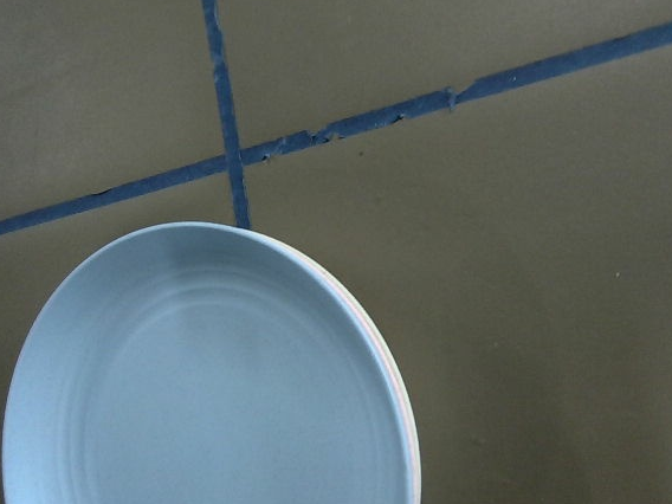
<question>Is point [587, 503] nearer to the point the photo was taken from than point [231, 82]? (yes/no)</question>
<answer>yes</answer>
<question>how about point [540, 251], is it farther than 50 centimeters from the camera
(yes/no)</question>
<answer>no</answer>
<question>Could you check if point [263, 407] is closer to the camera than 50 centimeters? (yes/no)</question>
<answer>yes</answer>
